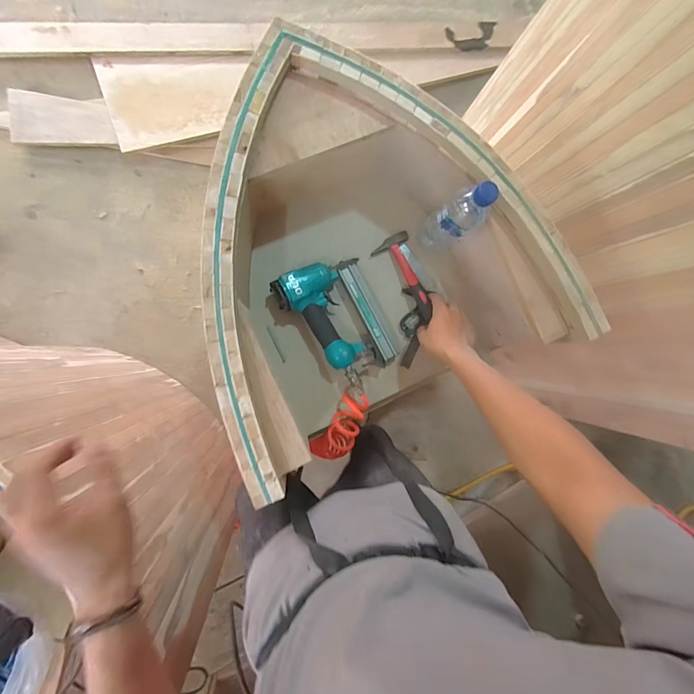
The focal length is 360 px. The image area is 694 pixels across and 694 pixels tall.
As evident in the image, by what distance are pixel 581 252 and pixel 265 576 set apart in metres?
0.781

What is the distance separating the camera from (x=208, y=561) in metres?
0.722

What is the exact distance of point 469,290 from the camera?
735mm

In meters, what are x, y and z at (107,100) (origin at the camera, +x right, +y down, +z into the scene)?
(-0.851, -0.875, 1.282)

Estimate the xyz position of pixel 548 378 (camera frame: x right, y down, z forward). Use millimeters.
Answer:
(554, 86, 993)

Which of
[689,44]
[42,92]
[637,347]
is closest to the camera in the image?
[689,44]

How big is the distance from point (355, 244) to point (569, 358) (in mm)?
603

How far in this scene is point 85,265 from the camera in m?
1.315

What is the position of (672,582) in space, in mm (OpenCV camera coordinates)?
(213, 154, 237)

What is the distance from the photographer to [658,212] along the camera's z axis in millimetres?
567

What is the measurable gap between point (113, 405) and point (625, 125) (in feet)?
3.658

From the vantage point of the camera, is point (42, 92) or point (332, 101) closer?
point (332, 101)

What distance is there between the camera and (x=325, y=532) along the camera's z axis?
46.7 centimetres

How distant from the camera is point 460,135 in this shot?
1.812 feet

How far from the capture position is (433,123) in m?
0.546

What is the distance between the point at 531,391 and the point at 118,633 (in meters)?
1.069

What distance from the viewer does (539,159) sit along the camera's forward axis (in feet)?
2.496

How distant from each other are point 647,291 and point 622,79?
0.348 m

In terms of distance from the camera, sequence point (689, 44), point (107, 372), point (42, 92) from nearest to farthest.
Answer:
1. point (689, 44)
2. point (107, 372)
3. point (42, 92)

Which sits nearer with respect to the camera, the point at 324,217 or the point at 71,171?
the point at 324,217

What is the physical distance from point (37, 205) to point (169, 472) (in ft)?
3.827

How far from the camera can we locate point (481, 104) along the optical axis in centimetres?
109.2

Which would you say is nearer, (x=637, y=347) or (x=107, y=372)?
(x=637, y=347)
